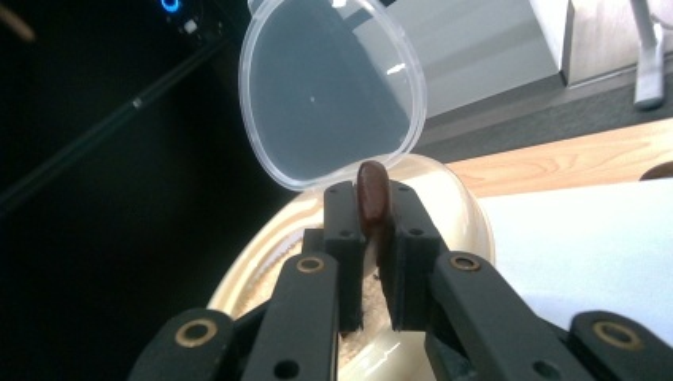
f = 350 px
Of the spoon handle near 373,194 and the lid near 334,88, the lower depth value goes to the spoon handle.
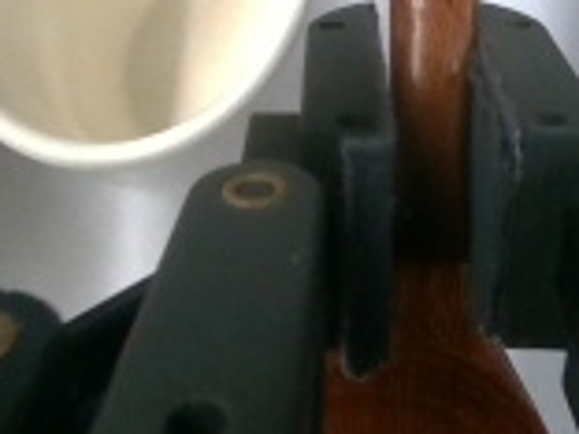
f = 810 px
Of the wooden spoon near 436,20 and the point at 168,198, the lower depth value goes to the wooden spoon near 436,20.
